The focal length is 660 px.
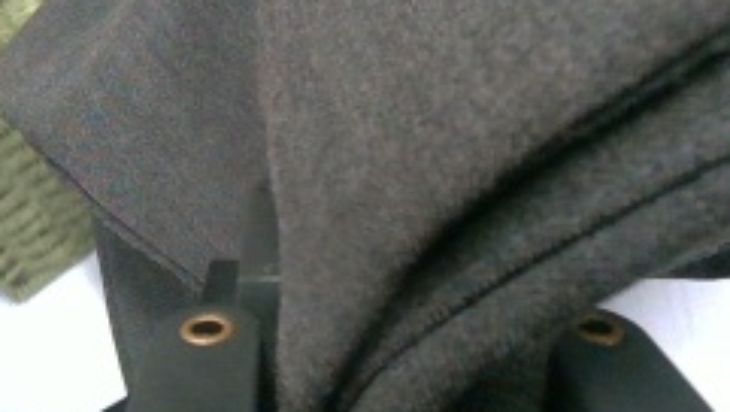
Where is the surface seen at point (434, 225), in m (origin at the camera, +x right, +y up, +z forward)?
(0.006, -0.002, 0.062)

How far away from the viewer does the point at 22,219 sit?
291 millimetres

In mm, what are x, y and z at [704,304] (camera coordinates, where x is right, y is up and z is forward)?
(123, -36, 254)

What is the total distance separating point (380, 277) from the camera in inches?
2.49

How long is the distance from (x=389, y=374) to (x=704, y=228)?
29 mm

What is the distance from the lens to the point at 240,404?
0.206 ft

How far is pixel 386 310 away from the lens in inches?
2.52

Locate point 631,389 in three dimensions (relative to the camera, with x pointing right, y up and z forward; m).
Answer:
(0.026, -0.018, 0.067)

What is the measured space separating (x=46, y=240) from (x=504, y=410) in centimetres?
28.8

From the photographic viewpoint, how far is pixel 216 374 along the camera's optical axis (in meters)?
0.07

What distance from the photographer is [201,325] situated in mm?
74

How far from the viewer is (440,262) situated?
0.06m

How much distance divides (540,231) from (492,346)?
1.1 centimetres

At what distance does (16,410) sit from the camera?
289mm

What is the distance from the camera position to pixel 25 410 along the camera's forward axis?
28.8 centimetres

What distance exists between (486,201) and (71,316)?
0.30m

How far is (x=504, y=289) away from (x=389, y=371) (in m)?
0.01
